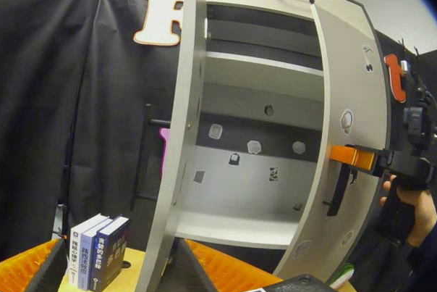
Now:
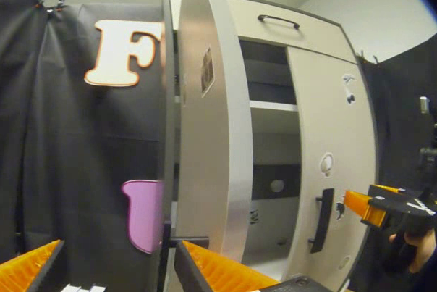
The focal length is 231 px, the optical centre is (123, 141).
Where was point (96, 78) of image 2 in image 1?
[143, 38]
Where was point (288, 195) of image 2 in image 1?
[306, 159]
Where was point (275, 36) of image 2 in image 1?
[290, 9]
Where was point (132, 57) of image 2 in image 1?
[174, 22]
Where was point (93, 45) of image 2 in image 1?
[141, 11]
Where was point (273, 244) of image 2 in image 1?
[290, 207]
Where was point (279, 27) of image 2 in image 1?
[294, 1]
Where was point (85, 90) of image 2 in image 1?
[134, 48]
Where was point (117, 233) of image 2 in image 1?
[151, 171]
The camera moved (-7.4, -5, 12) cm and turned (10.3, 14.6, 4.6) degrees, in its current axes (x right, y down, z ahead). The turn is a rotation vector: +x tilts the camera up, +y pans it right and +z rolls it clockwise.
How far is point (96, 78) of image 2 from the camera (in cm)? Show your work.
Same point in image 1: (143, 38)
Lens distortion: too large to triangulate
Depth ~ 71.9 cm
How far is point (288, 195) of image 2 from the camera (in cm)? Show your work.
Same point in image 1: (306, 159)
Lens distortion: too large to triangulate
Depth ~ 56.9 cm
